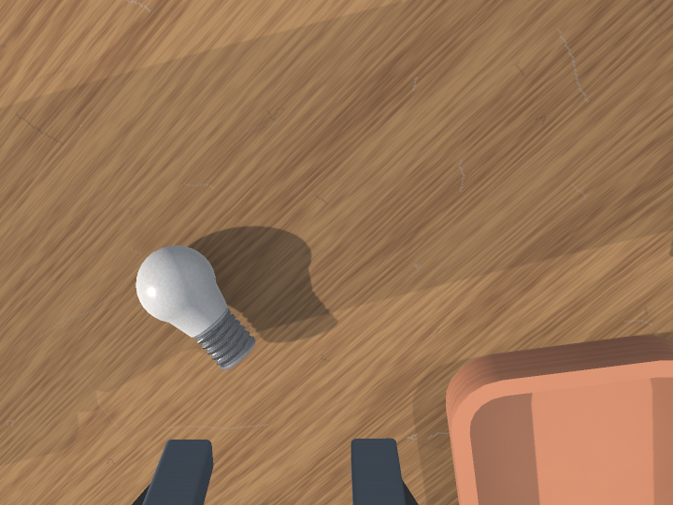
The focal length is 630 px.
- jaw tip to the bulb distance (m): 0.065
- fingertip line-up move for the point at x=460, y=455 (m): 0.049 right, 0.046 down
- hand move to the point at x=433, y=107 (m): 0.039 right, 0.057 up, 0.076 forward
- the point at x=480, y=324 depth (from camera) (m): 0.198
